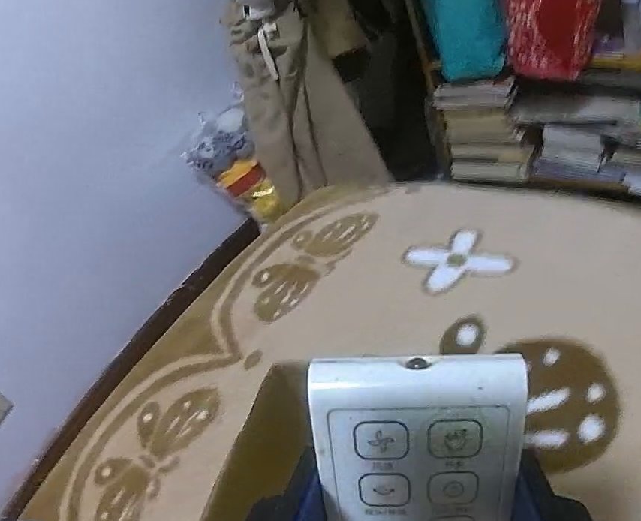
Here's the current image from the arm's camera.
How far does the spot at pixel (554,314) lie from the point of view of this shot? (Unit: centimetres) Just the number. 34.1
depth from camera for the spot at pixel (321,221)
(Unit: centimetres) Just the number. 62.4
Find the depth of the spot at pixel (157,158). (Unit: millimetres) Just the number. 1210
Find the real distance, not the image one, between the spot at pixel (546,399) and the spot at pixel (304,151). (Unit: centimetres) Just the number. 102.4
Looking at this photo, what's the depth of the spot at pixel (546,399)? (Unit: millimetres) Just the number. 286
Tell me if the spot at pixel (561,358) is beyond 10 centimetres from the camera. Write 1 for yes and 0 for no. 1
